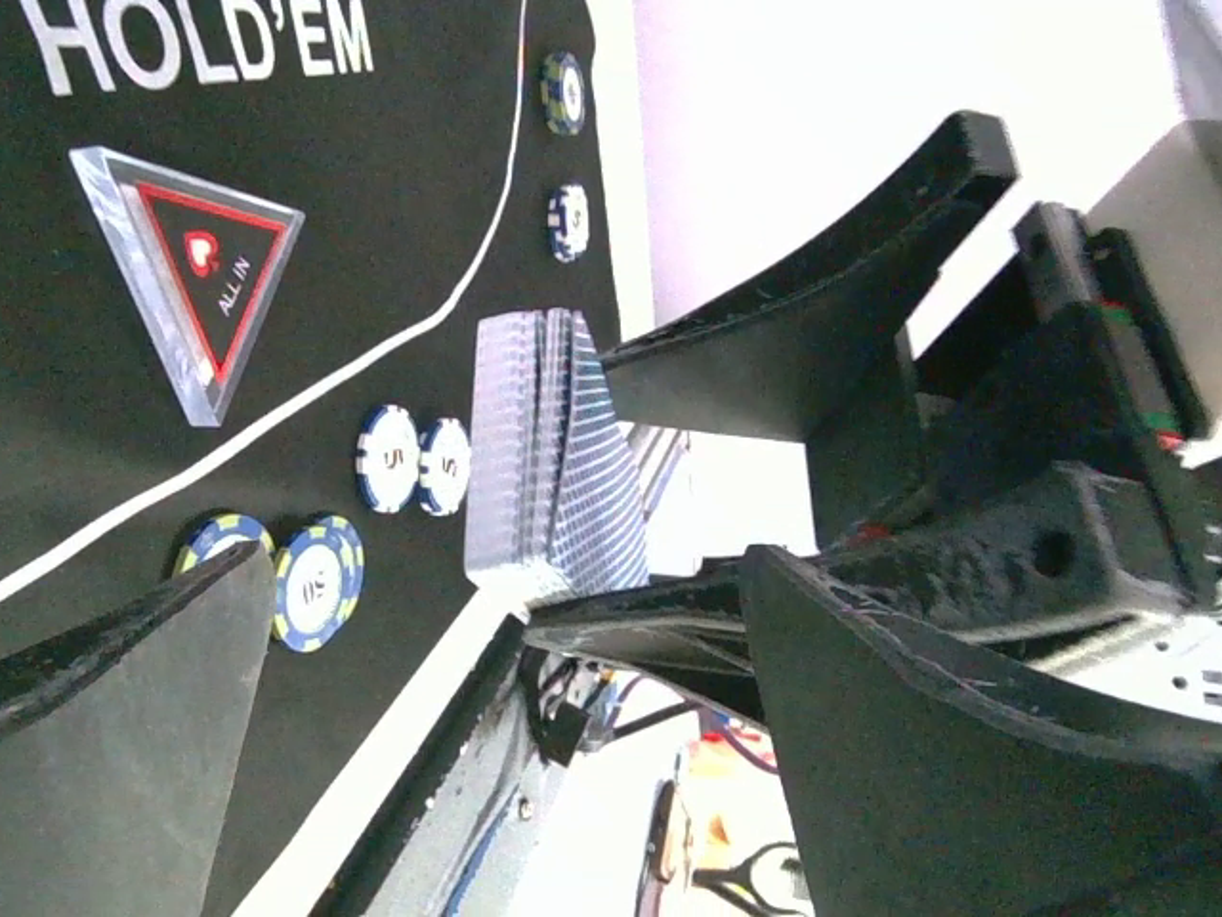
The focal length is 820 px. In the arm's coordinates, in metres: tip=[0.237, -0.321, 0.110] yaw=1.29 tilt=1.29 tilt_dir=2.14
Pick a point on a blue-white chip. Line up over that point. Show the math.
Blue-white chip: pixel (390, 447)
Spot straight below the gripper: (498, 558)
Gap right in the image: about 0.127 m (measured parallel to the ground, though from here the point appears left of the landing spot)
Gap up in the image: about 0.010 m
Image right, in the arm's axes = (cos(yaw), sin(yaw)) = (cos(1.29), sin(1.29)) = (0.277, 0.961)
Image up, in the arm's axes = (-sin(yaw), cos(yaw)) = (-0.961, 0.277)
Move = gap right * image right + gap up * image up = 0.127 * (0.277, 0.961) + 0.010 * (-0.961, 0.277) = (0.026, 0.125) m
New position = tip + move = (0.237, -0.321) + (0.026, 0.125) = (0.263, -0.196) m
Length of the move = sqrt(0.026^2 + 0.125^2) = 0.128 m
Lined up before the move (within 0.02 m)? 0.128 >= 0.02, so no
